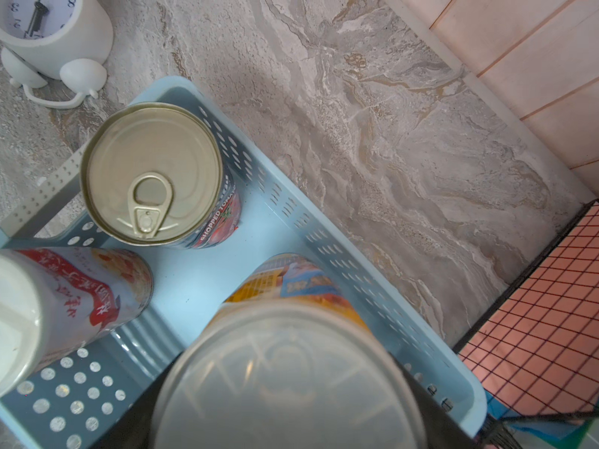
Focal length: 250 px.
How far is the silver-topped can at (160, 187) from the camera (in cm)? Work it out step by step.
Physical size ≈ 7.4 cm
Edge pixels: (160, 103), (160, 244)
Size in the image = 244 - 103 = 141 px
Depth = focal length × physical size / size in the image = 250 × 7.4 / 141 = 13.1 cm
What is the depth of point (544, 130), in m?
0.277
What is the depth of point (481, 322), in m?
0.249
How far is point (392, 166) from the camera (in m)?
0.265
